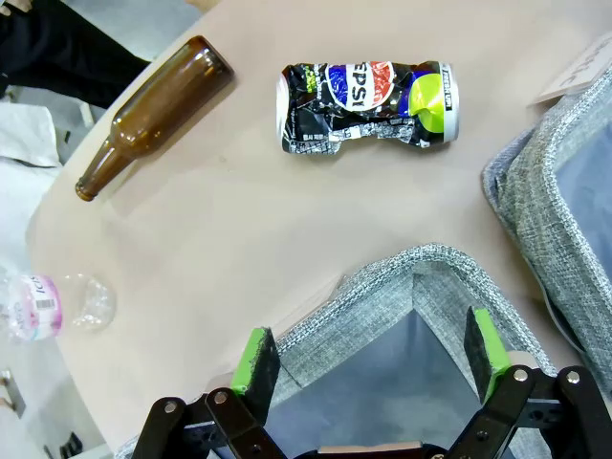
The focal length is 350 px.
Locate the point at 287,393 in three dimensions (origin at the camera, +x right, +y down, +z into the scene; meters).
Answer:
(-0.014, 0.117, 0.239)

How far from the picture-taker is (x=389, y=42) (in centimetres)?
25.5

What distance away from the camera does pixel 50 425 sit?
4.819 ft

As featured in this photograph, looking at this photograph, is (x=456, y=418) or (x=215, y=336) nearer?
(x=456, y=418)

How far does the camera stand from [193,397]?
27.4 cm

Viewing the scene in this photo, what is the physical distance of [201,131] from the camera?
296 millimetres

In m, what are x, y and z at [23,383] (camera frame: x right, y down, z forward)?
(-1.867, 0.984, 1.579)

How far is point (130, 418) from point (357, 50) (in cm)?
41.4

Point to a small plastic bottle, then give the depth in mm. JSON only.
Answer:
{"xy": [48, 306], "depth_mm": 225}

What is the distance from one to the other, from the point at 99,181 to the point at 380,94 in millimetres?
262

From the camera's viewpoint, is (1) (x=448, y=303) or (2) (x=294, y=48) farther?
(2) (x=294, y=48)

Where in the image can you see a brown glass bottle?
(154, 115)

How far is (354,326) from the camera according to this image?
0.229m

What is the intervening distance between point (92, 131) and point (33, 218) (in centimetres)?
15.5

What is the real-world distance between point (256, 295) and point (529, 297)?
0.205 metres

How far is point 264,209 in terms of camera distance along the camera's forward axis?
27.1cm

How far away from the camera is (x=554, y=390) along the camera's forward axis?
7.9 centimetres

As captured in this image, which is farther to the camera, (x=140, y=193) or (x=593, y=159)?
(x=140, y=193)

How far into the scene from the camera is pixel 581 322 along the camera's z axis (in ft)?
0.463
